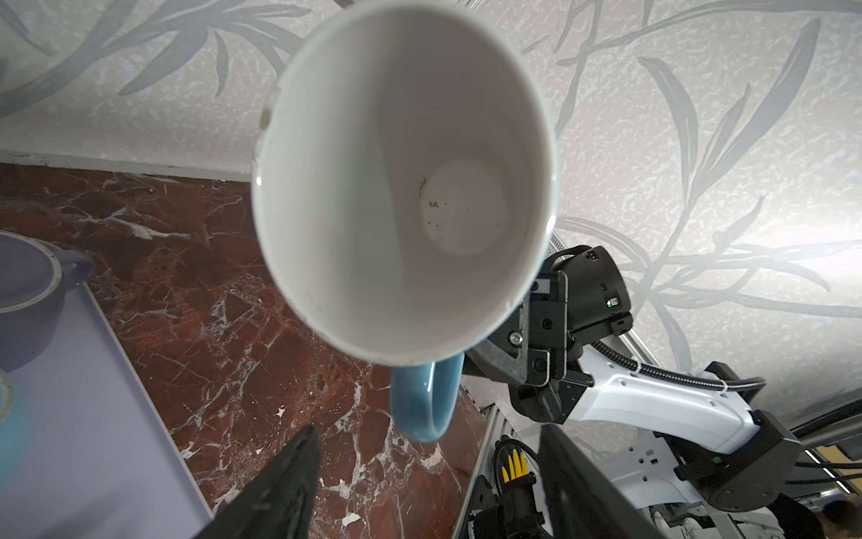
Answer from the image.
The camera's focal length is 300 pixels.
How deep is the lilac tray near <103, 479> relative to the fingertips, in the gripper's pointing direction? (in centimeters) 10.0 centimeters or so.
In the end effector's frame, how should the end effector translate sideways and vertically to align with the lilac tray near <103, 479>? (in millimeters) Shift 283 millimeters to the left and 184 millimeters down.
